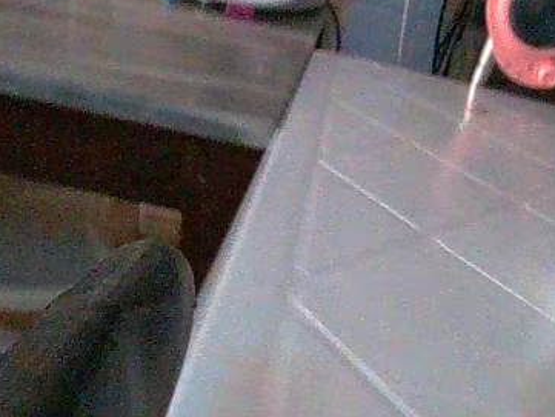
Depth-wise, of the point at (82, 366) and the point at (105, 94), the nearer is the point at (82, 366).
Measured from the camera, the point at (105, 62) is 0.48 m away.
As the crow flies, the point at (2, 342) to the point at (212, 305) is 0.70 m.
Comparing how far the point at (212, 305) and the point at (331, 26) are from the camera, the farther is the point at (331, 26).
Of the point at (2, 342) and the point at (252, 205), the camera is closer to the point at (252, 205).
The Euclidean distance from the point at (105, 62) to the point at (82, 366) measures 0.44 m.
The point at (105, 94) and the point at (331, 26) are 0.55 m apart.
